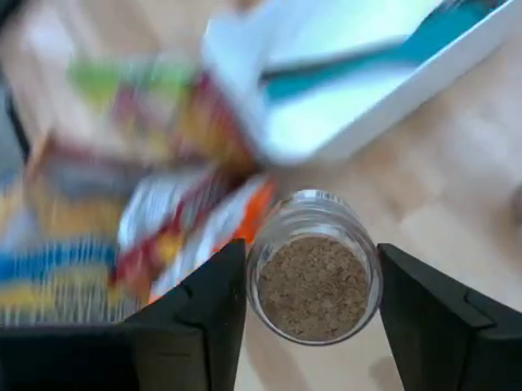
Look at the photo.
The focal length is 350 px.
Measured across, the small jar at (313, 213) comes to 3.6 centimeters.
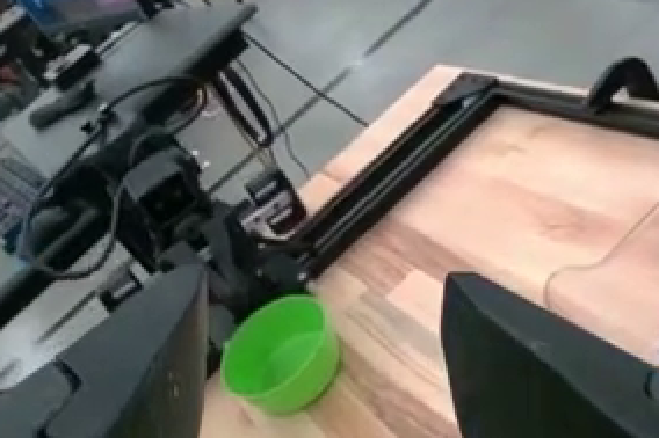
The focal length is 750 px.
Measured across, the green bowl at (281, 358) comes to 11.2 centimeters.
